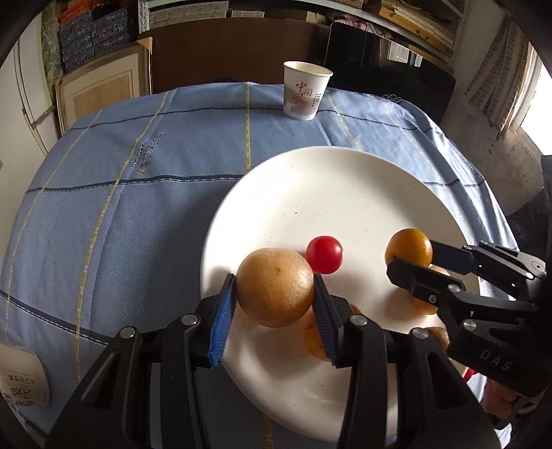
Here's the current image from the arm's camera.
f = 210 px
The actual distance between the red cherry tomato @ x=324, y=254 and the bright orange fruit @ x=408, y=246 is close to 2.4 inches.
The actual distance between the spot at x=204, y=235 and the white plate @ x=345, y=193 is close to 5.5 inches.
The distance between the lens and the bright orange fruit @ x=408, y=246 is 4.8 inches.
The segment joining the pale tan fruit @ x=275, y=286 and the white paper cup @ x=305, y=91 has a length of 10.6 inches.
Of the pale tan fruit @ x=275, y=286 and the spot at x=266, y=117, the one farther from the camera is the spot at x=266, y=117.
Of the spot at x=191, y=118 and the spot at x=156, y=141, the camera is farther from the spot at x=191, y=118.
The estimated depth of the red cherry tomato @ x=324, y=254 from the camera is 5.5 inches.
In terms of distance to the camera, between the white plate @ x=345, y=193 and the white paper cup @ x=305, y=91 the larger belongs to the white paper cup.
